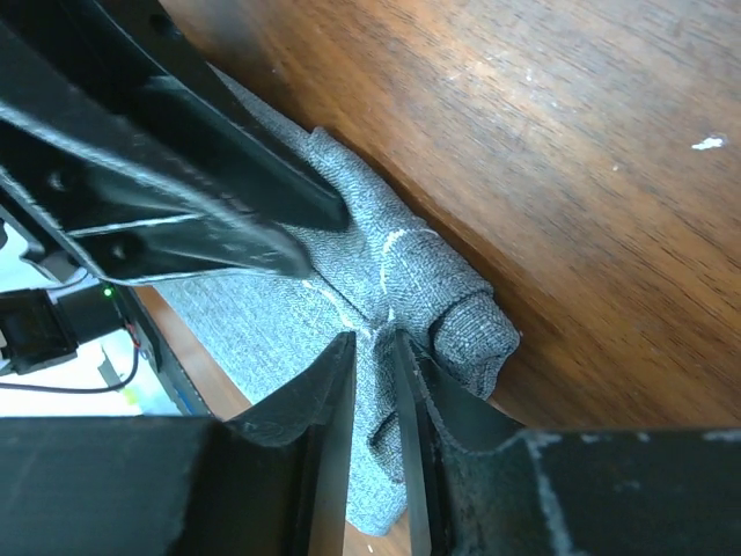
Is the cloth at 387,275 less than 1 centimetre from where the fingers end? Nope
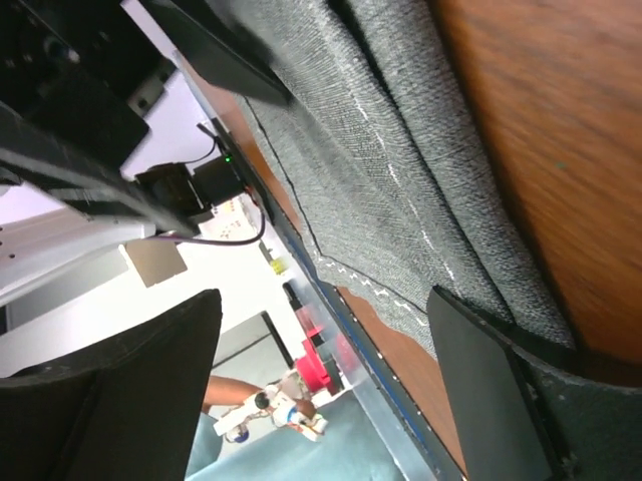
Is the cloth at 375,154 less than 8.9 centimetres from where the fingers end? Yep
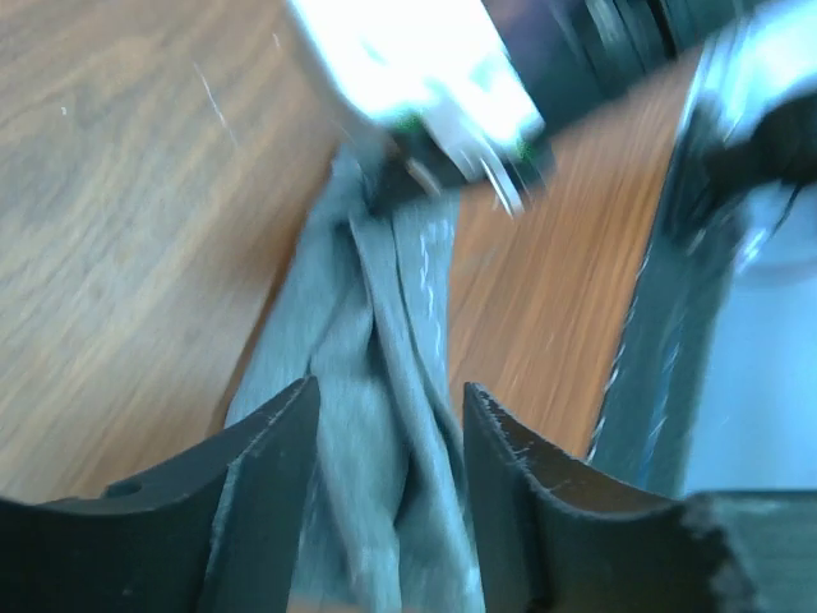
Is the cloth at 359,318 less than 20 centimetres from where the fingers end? Yep
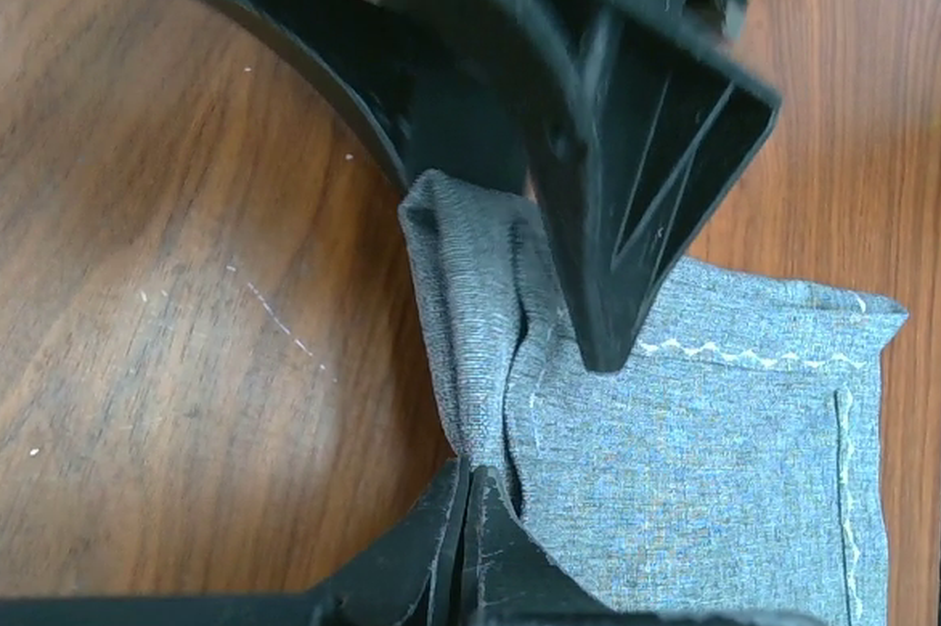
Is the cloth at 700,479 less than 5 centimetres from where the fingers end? Nope
